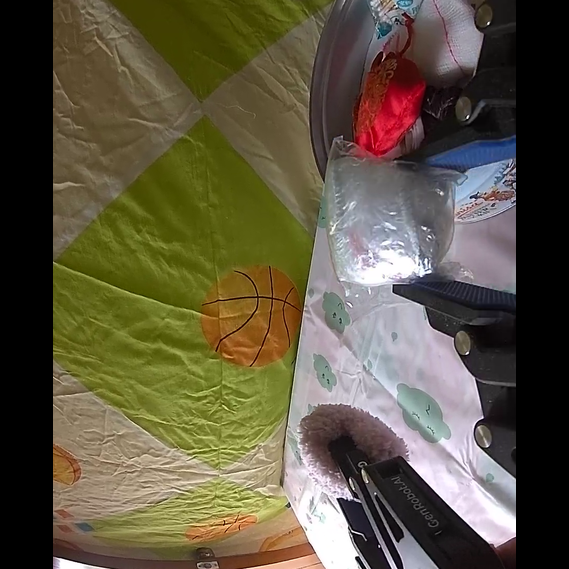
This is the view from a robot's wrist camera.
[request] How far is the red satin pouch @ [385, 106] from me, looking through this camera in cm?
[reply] around 16.8cm
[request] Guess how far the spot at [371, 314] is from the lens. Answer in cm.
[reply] around 31.7cm
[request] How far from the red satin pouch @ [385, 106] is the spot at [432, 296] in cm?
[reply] around 13.8cm
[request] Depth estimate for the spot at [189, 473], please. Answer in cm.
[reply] around 47.7cm
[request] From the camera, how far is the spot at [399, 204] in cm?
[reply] around 9.4cm
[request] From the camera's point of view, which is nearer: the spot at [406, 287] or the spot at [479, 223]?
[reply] the spot at [406, 287]
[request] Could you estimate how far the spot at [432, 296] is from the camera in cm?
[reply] around 9.1cm
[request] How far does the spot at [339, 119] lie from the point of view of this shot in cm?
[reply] around 29.7cm
